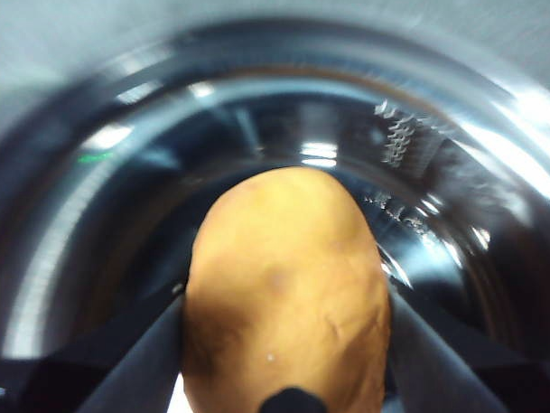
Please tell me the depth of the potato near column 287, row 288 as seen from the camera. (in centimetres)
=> 9.4 centimetres
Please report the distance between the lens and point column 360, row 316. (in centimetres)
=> 9.6 centimetres
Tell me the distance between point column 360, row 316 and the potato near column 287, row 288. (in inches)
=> 0.7 inches
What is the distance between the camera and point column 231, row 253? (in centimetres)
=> 10.0 centimetres
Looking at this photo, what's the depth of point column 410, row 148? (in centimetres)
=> 16.6 centimetres
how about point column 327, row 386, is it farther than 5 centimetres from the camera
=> yes
